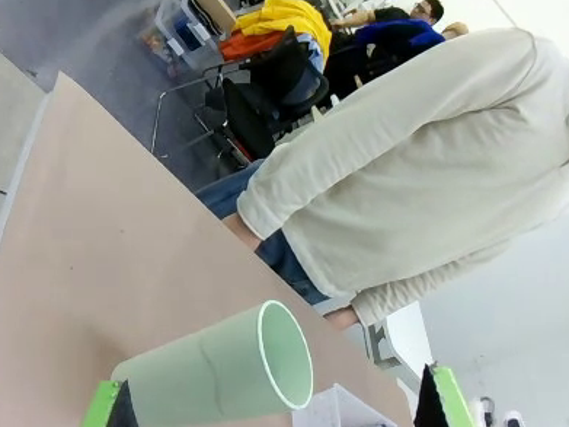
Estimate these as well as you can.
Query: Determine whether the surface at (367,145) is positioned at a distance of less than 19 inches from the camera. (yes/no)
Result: no
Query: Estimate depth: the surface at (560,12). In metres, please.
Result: 4.092 metres from the camera.
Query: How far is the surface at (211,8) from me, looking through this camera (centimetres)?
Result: Close to 273.3 centimetres.
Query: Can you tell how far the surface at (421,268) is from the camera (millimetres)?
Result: 944 millimetres from the camera.
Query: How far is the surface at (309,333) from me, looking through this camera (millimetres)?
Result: That's 877 millimetres.
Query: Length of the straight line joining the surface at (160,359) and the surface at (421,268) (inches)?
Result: I'd say 25.4 inches.
